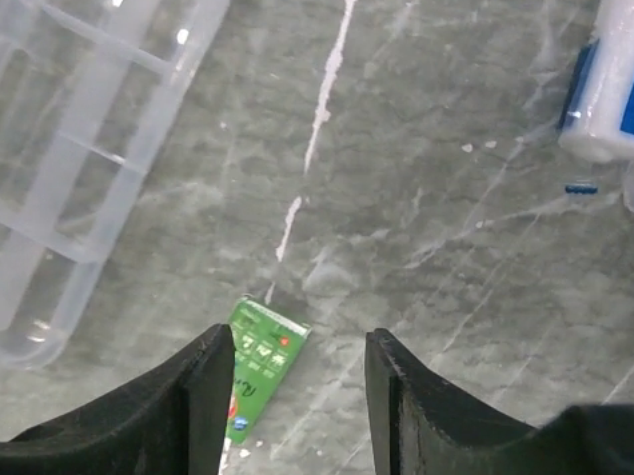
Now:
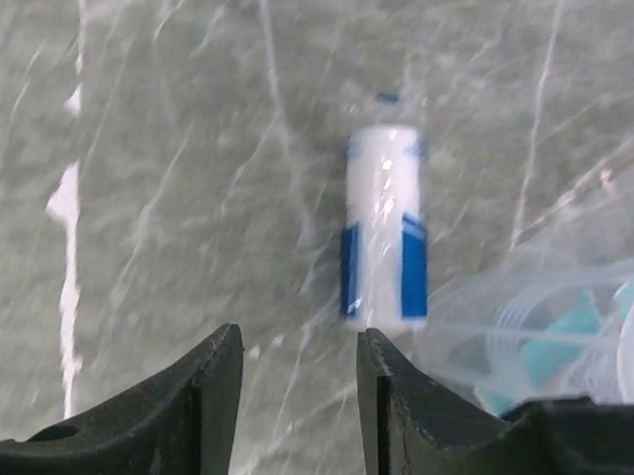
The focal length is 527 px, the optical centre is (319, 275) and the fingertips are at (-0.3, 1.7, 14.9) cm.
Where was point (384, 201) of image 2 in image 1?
[629, 22]
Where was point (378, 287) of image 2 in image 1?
[601, 102]
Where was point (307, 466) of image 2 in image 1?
[486, 263]
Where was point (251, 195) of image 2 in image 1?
[502, 10]
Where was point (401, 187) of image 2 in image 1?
out of view
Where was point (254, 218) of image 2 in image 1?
[499, 30]
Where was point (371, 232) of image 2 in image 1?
[607, 52]
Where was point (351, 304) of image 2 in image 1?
[570, 115]
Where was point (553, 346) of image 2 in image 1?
out of view
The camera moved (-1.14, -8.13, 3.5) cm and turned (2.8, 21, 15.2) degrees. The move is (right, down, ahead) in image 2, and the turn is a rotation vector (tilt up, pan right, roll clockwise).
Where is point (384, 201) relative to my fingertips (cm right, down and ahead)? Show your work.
In image 1: (629, 22)
Lens distortion: small
With the camera's turn undone = (629, 22) rotated by (-2.8, -21, -15.2) degrees = (344, 39)
Disparity in y = 39 - 201 = -162 px
Pixels from centre = 39 - 275 = -236 px
Depth = (focal length * move down - pixels from centre * move ahead) / disparity = (527 * (-8.13) - (-236) * 3.5) / (-162) = (-4284.51 - (-826)) / (-162) = -3458.51 / (-162) = 21.3 cm
Right of the camera = (x - centre x) * depth / focal length = (384 - 319) * 21.3 / 527 = 2.6 cm
Down from the camera = (y - centre y) * depth / focal length = (201 - 275) * 21.3 / 527 = -3.0 cm
From the fingertips = (right, down, depth) - fingertips = (2.6, -3.0, 21.3) - (-0.3, 1.7, 14.9) = (2.9, -4.7, 6.4) cm
Between the fingers? no
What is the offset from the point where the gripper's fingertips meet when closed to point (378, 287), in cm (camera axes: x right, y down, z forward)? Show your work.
In image 1: (601, 102)
Lens distortion: small
With the camera's turn undone = (601, 102) rotated by (-2.8, -21, -15.2) degrees = (341, 109)
Disparity in y = 109 - 287 = -178 px
Pixels from centre = 109 - 275 = -166 px
Depth = (focal length * move down - pixels from centre * move ahead) / disparity = (527 * (-8.13) - (-166) * 3.5) / (-178) = (-4284.51 - (-581)) / (-178) = -3703.51 / (-178) = 20.8 cm
Right of the camera = (x - centre x) * depth / focal length = (378 - 319) * 20.8 / 527 = 2.3 cm
Down from the camera = (y - centre y) * depth / focal length = (287 - 275) * 20.8 / 527 = 0.5 cm
From the fingertips = (right, down, depth) - fingertips = (2.3, 0.5, 20.8) - (-0.3, 1.7, 14.9) = (2.6, -1.2, 5.9) cm
Between the fingers? no
